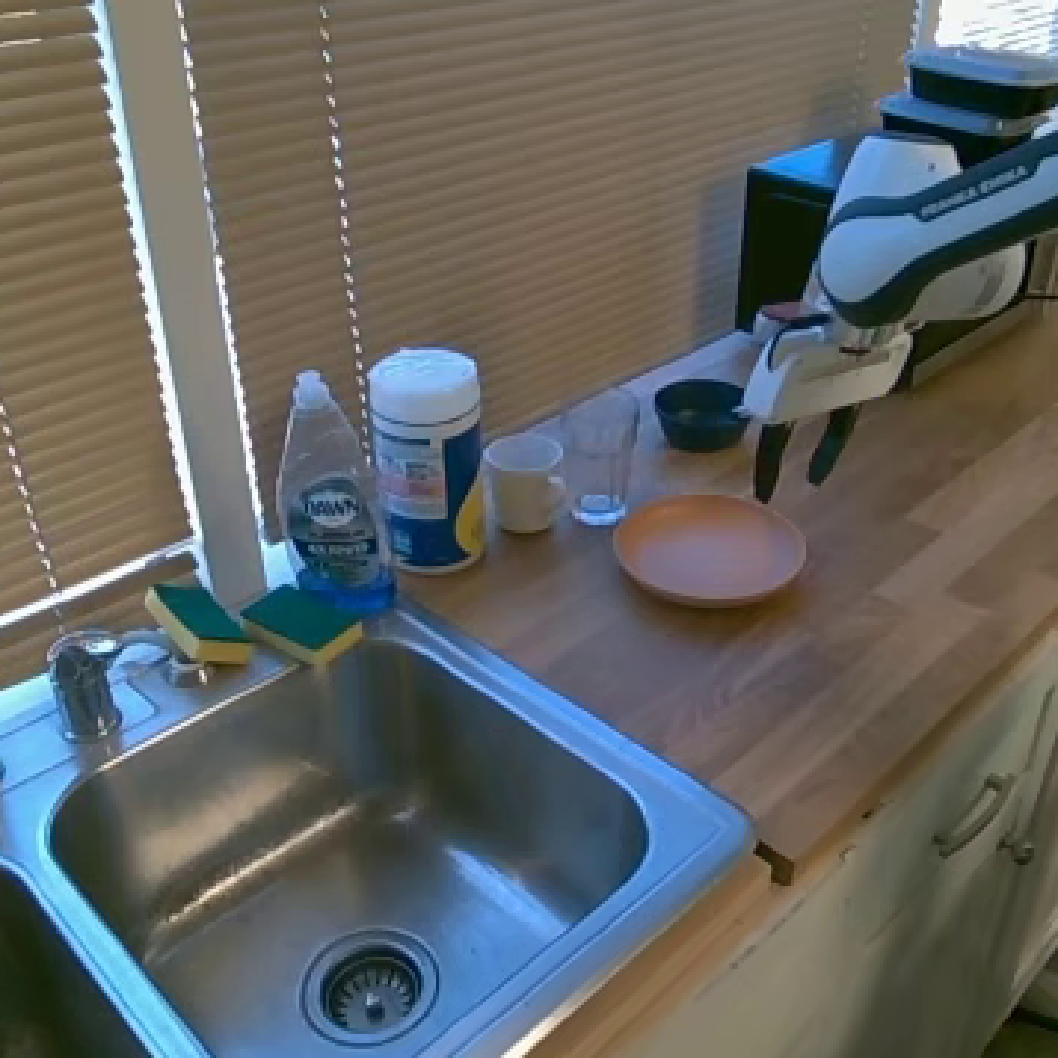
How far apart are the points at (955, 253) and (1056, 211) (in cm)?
7.5
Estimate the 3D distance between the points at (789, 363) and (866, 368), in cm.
12.8
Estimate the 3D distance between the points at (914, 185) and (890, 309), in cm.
14.4
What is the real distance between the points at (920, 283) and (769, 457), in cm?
27.0
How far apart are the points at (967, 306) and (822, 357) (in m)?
0.143
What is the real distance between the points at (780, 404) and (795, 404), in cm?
2.3
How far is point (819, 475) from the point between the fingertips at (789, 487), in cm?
4.0
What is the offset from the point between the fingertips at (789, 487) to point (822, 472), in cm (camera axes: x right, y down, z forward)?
3.6, -1.5, 1.5
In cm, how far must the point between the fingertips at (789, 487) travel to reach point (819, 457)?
4.6
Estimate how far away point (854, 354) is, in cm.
106.7
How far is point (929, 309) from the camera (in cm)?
92.5
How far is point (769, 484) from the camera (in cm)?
112.4
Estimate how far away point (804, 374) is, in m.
1.055
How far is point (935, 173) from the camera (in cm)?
96.5
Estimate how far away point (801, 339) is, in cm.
104.4
